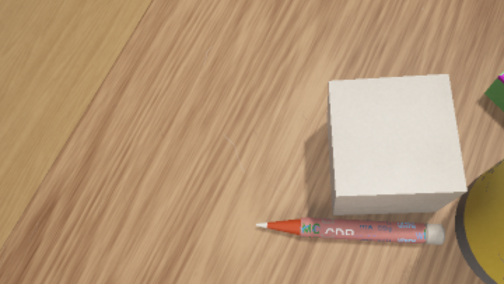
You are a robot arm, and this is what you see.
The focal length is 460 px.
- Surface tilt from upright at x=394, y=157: 90 degrees
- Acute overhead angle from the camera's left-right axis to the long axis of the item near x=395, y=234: 4 degrees
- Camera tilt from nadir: 19 degrees
